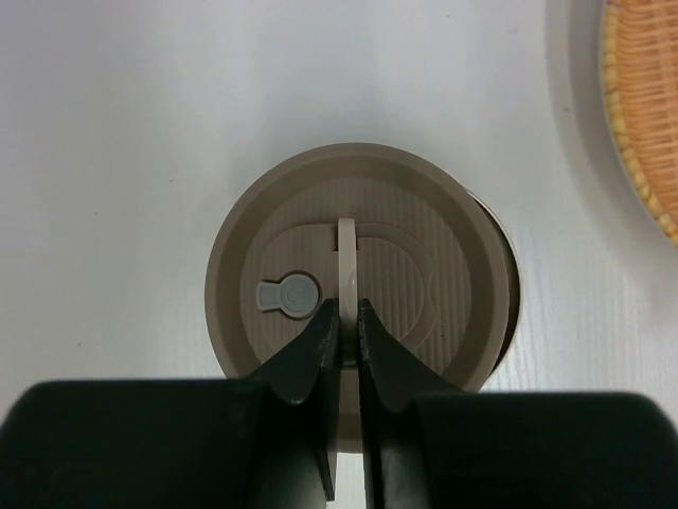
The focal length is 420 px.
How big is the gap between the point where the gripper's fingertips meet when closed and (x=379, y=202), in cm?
4.1

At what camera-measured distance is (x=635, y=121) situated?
21.9 centimetres

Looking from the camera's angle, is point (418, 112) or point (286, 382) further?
point (418, 112)

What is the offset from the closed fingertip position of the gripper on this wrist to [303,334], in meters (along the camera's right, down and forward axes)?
(-0.011, 0.001, -0.043)

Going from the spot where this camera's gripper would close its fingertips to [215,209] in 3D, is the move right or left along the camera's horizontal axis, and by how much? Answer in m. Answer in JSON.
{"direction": "left", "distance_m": 0.071}

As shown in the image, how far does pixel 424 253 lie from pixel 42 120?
21.3cm

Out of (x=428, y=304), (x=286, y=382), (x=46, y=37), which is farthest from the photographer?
(x=46, y=37)

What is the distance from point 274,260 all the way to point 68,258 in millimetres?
142

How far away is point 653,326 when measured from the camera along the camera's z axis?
0.772 feet

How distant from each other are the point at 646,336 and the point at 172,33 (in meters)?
0.313

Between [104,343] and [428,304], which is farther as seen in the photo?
[104,343]

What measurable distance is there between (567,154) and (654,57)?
6.6 centimetres

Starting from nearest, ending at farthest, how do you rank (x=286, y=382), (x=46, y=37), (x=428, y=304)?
(x=286, y=382), (x=428, y=304), (x=46, y=37)

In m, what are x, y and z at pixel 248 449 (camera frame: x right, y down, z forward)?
(-0.007, 0.015, 0.031)

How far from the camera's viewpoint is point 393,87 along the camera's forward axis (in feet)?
0.734

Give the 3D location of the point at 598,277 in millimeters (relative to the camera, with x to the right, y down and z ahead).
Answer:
(144, 13, 233)

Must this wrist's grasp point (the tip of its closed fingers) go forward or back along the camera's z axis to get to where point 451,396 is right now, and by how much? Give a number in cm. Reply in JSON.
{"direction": "back", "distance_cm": 11.6}

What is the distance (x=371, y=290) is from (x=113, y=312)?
0.156 meters

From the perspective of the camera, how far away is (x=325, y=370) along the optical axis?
8.4cm

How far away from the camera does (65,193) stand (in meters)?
0.220

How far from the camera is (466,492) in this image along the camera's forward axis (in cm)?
2.9

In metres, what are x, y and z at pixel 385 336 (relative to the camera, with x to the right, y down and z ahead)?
(0.010, 0.020, 0.104)

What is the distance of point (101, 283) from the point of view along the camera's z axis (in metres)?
0.223

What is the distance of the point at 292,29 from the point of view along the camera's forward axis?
0.220 m

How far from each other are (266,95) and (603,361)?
24.1cm

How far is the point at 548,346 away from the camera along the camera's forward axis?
234mm

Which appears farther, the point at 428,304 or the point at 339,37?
the point at 339,37
